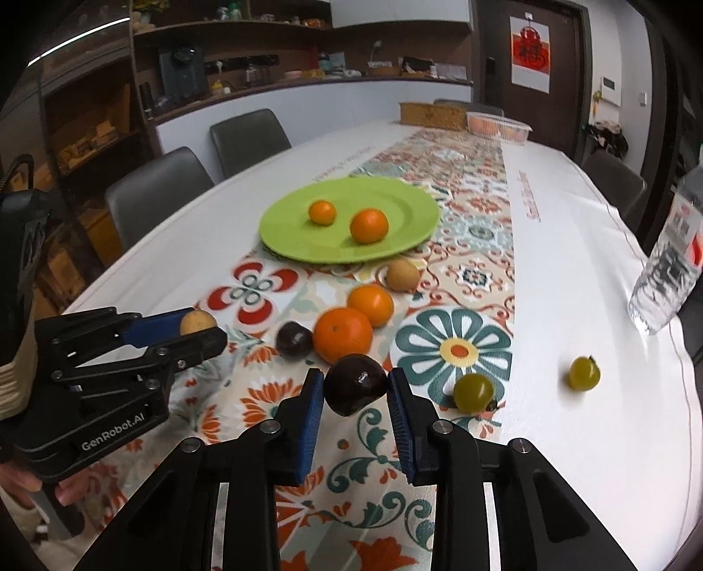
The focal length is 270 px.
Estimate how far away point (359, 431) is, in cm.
15.4
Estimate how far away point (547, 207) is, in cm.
35.7
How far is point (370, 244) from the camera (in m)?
0.271
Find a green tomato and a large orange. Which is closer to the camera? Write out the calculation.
Green tomato: at (474, 391), depth ≈ 14.3 cm
Large orange: at (342, 332), depth ≈ 17.2 cm
Comparison: 14.3 < 17.2
Closer: green tomato
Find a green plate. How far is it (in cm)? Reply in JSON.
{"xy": [286, 229], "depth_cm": 31.0}
